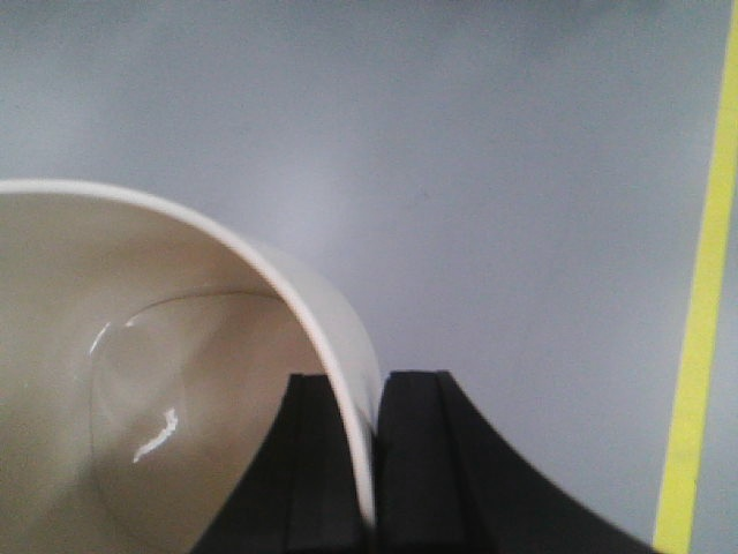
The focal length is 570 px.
Q: Which one is less deep in the scene, the point at [624, 292] or the point at [239, 431]?
A: The point at [239, 431]
Q: The point at [407, 404] to the point at [456, 253], how far?
A: 112.8 centimeters
Q: how far away is the point at [624, 292] from the point at [239, 431]
A: 120.2 centimeters
Q: Depth to the point at [407, 404], please.
A: 10.0 centimeters
